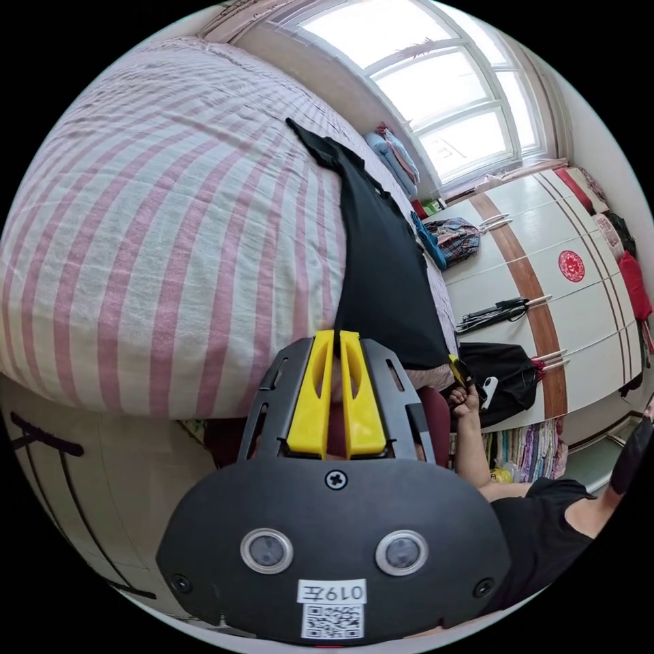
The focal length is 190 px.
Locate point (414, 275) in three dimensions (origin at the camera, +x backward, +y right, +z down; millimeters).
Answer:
(-744, 357, -239)

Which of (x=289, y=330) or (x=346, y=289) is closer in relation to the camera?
(x=289, y=330)

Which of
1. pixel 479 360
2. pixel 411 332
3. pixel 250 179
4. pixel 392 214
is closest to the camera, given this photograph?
pixel 250 179

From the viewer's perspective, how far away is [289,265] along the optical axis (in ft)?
0.808

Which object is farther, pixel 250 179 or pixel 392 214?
pixel 392 214

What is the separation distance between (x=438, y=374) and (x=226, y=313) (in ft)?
2.589

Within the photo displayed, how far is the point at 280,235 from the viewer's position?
24.9cm

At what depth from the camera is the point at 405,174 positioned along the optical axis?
174.3cm

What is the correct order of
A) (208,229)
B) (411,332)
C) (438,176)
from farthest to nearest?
1. (438,176)
2. (411,332)
3. (208,229)

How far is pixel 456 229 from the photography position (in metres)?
2.141

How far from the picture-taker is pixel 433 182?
2.368 m

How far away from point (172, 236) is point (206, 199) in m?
0.073

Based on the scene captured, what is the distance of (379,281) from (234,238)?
332 millimetres

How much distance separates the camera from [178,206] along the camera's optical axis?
13.8 cm

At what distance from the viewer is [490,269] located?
197.1 cm

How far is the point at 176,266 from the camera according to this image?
0.451ft

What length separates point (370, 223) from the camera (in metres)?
0.528

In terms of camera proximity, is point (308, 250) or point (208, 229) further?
point (308, 250)

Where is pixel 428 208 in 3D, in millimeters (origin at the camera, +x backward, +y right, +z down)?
(-2744, 1756, -2212)

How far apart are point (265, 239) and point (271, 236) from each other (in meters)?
0.013

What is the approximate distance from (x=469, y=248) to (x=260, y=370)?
2942 millimetres

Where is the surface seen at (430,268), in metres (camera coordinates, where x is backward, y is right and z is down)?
(-1.217, 0.715, -0.457)

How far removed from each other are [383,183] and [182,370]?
4.973 feet
